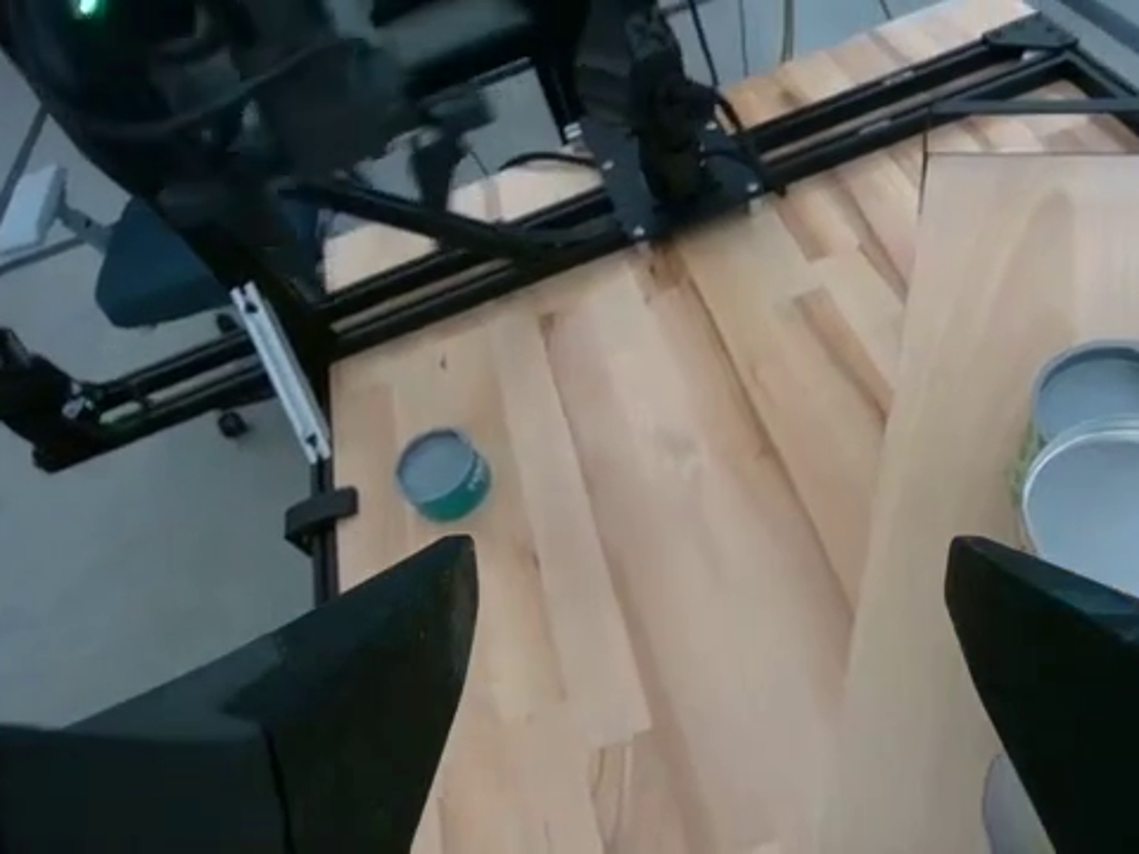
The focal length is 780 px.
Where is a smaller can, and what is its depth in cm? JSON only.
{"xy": [444, 478], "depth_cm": 56.4}
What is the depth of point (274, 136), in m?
0.40
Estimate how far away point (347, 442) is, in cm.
64.7
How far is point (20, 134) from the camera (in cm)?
311.9
